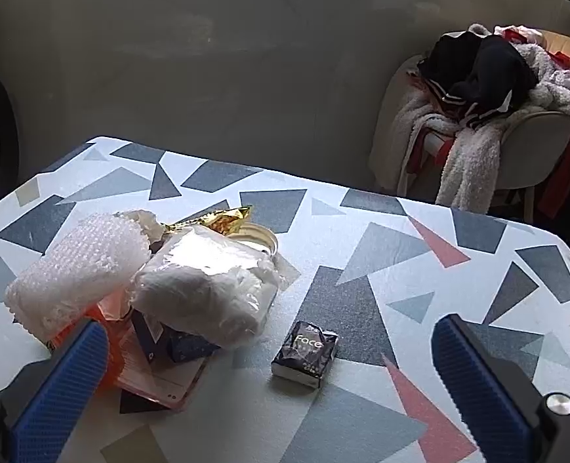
**Question:** need distance the spot at x=444, y=39 to the blue carton at x=173, y=347
I need it in mm. No need to be exact. Digits only.
**Answer:** 1208

**Question:** How far off is the blue carton at x=173, y=347 from whoever took this picture? I need it in mm. No need to be exact. Digits only.
**Answer:** 334

**Question:** Say the depth of the spot at x=433, y=295. I need it in mm. No need to be exact. Digits only.
**Answer:** 464

